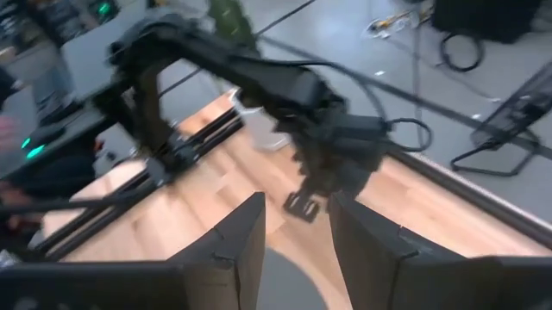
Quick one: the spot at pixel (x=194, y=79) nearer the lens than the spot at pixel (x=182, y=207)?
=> No.
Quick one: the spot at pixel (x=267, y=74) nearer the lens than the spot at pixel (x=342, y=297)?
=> Yes.
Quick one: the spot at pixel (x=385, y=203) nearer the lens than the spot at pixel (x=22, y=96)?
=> Yes.
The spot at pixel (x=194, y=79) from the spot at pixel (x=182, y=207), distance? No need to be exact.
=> 2270 mm.
